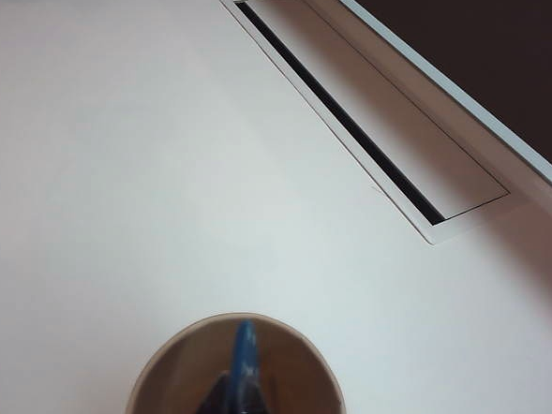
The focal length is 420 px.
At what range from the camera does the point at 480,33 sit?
15.23 inches

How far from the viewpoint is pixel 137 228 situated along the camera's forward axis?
0.968 ft

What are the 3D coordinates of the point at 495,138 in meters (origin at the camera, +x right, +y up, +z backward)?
(0.213, 0.067, -0.418)

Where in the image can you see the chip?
(244, 363)

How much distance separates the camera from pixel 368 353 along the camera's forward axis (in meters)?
0.259

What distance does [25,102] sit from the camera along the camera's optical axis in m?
0.361

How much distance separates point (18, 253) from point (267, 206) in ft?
0.551

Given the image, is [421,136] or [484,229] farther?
[421,136]

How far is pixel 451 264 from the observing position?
1.022 ft

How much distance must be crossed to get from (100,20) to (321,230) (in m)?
0.341

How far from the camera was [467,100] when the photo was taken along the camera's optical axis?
452mm

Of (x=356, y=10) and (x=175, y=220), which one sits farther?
(x=356, y=10)

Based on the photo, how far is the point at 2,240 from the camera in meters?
0.275

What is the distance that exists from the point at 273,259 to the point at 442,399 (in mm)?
132

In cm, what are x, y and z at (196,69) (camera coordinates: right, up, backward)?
(-7.9, 13.6, -42.4)

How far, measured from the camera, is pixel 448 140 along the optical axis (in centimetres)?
40.4

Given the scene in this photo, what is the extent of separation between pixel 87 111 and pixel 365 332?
28.5cm
